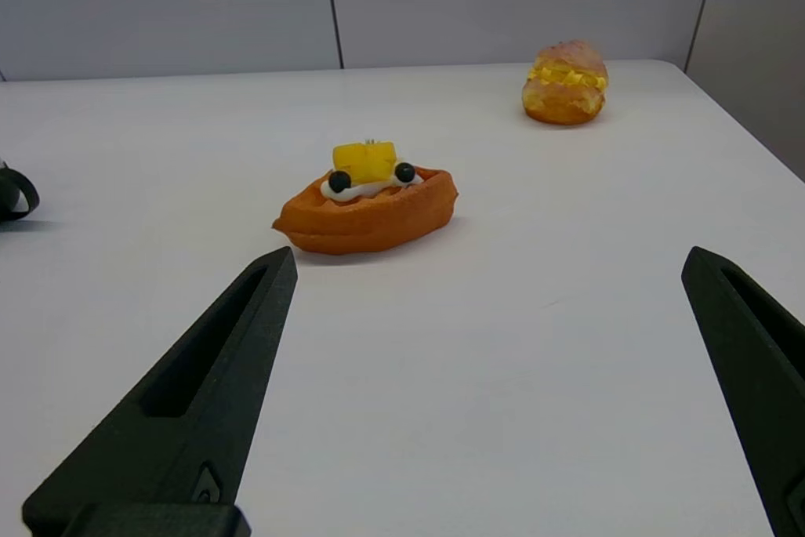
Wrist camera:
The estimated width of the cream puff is 7.5 centimetres.
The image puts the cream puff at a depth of 45.7 centimetres.
